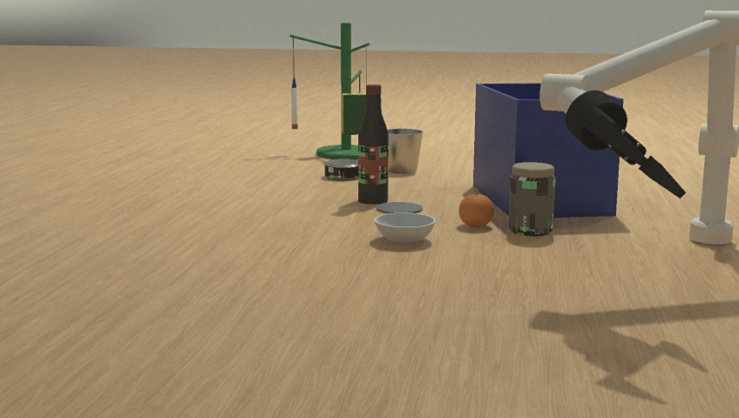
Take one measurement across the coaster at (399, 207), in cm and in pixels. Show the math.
Actual size ≈ 8.7 cm
Opposite edges: (376, 207), (422, 207)
Size in pixels = 422 - 376 = 46 px
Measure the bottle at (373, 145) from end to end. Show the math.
Actual size ≈ 23.3 cm
Opposite edges: (373, 84), (373, 204)
Size in pixels = 204 - 84 = 120 px
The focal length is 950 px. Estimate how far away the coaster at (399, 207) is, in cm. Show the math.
Depth = focal length · actual size / size in pixels = 950 · 8.7 / 46 = 179.7 cm
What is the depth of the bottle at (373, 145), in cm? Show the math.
Depth = focal length · actual size / size in pixels = 950 · 23.3 / 120 = 184.5 cm
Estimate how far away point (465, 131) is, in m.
2.808
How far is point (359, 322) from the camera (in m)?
1.213
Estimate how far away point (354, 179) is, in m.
2.104
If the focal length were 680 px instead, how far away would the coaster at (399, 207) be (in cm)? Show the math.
Depth = focal length · actual size / size in pixels = 680 · 8.7 / 46 = 128.6 cm
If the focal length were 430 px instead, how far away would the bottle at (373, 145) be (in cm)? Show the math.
Depth = focal length · actual size / size in pixels = 430 · 23.3 / 120 = 83.5 cm
